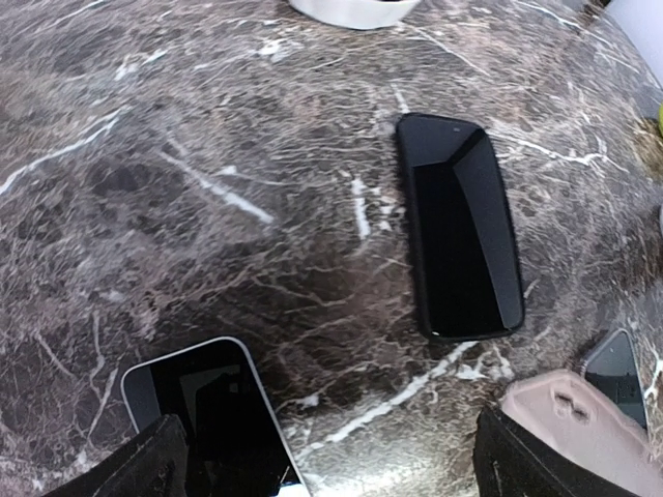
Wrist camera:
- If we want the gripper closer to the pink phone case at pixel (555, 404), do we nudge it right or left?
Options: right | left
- right
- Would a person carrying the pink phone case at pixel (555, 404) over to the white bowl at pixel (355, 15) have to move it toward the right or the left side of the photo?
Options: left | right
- left
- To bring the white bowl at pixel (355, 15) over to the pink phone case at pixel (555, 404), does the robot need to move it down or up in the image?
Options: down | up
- down
